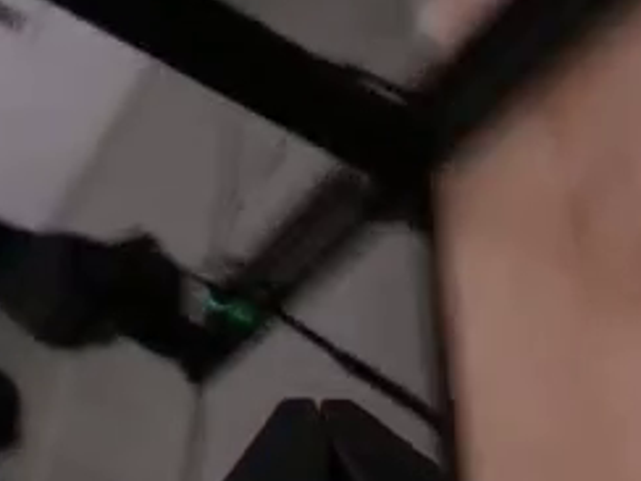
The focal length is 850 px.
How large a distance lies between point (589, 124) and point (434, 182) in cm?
11.7

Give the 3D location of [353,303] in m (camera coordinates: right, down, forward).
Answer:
(0.019, 0.040, 0.539)

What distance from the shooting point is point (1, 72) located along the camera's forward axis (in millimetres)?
3749

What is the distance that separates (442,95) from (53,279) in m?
0.282

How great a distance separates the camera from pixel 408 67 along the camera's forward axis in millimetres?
518

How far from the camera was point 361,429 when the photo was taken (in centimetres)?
9.4

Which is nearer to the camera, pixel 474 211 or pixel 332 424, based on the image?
pixel 332 424

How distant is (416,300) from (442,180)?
76mm

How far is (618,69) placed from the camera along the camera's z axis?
41.1 cm

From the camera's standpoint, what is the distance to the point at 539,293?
39.1 centimetres

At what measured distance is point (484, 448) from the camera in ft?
1.249

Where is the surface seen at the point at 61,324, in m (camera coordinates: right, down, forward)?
(-0.179, 0.058, 0.571)

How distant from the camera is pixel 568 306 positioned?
0.372m

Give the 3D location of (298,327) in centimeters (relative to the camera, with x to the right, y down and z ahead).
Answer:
(-1.7, 6.1, 59.3)

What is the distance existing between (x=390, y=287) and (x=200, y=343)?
181mm

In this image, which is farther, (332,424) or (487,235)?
(487,235)

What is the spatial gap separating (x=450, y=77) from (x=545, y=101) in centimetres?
6.8

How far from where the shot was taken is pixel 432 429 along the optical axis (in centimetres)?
41.7

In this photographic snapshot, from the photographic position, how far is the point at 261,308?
2.037 ft
